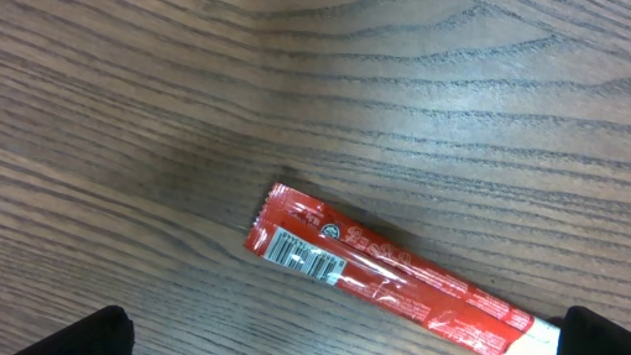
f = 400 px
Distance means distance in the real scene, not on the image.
direct distance the point at column 178, row 31–the point at column 552, row 9	15.1 centimeters.
the point at column 328, row 69 camera depth	16.5 centimeters.
lens-to-point at column 184, row 124 distance	17.2 centimeters.
the point at column 184, row 124 to the point at column 301, row 83 straight line	5.2 centimeters.
